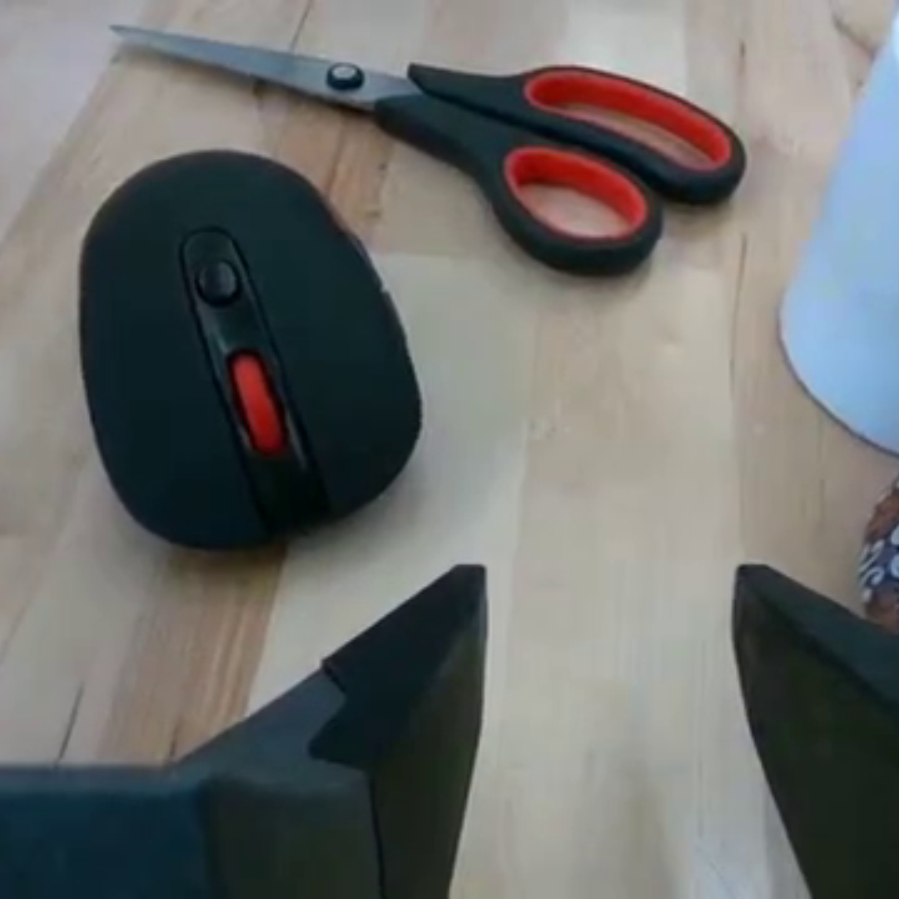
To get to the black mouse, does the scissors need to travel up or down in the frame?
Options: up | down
down
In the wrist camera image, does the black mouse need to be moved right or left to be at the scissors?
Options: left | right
right
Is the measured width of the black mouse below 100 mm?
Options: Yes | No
Yes
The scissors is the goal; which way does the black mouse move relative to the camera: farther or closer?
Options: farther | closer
farther
